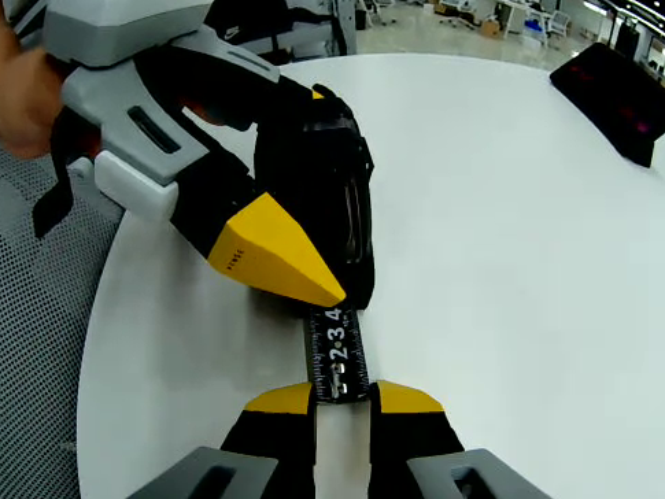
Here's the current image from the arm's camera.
Ranking point x=451, y=192 and point x=287, y=215 by depth, the farther comes out as point x=451, y=192.
The segment joining point x=183, y=281 and point x=213, y=285 has a length of 1.0 in.
Point x=351, y=447 has a depth from the camera of 4.5 in.
Between point x=481, y=427 and point x=213, y=285, the one closer to the camera is point x=481, y=427.
Relative to the camera, point x=183, y=281 sits at a depth of 7.0 in.
In this image, the depth of point x=583, y=318 is roughly 5.0 in.
Point x=351, y=447 and point x=481, y=427 are 2.5 in apart.
